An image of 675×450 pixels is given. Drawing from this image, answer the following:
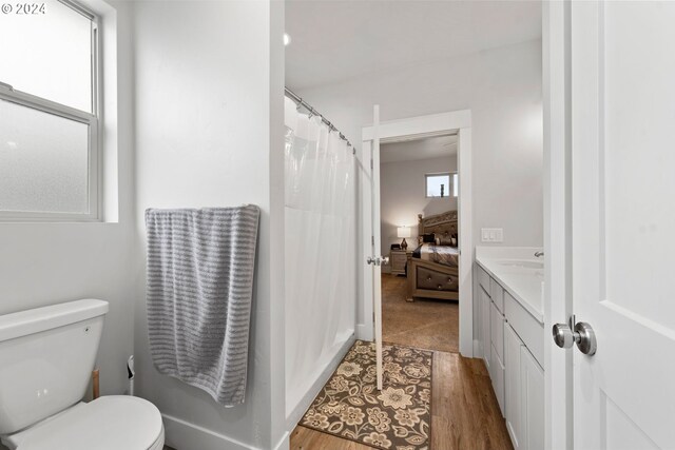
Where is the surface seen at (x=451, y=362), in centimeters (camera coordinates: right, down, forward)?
(92, 110, 216)

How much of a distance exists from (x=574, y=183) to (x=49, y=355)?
72.0 inches

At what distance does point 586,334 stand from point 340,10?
7.09ft

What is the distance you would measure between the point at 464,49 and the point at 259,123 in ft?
6.54

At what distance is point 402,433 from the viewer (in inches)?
55.7

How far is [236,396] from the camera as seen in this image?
1.14m

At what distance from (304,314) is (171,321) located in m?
0.72

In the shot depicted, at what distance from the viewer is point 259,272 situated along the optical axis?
1183 mm

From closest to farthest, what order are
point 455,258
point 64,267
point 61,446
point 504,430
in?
point 61,446 → point 64,267 → point 504,430 → point 455,258

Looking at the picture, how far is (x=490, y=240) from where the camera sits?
2.21 metres

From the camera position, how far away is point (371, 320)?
8.34ft

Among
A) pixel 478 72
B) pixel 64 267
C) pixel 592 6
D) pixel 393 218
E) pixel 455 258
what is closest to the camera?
pixel 592 6

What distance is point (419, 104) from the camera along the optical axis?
2393 millimetres

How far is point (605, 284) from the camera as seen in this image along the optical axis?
0.56 meters

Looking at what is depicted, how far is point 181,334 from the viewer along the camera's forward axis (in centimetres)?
125

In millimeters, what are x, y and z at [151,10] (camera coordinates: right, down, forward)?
(-992, -1147, 1434)

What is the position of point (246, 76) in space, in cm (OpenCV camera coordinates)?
(-41, -67, 121)

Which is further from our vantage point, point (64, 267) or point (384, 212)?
point (384, 212)

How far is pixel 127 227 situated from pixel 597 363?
1919 millimetres

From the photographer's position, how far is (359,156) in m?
2.60

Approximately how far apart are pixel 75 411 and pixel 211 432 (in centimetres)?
55

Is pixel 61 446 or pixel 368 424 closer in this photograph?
pixel 61 446

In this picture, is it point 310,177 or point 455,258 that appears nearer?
point 310,177
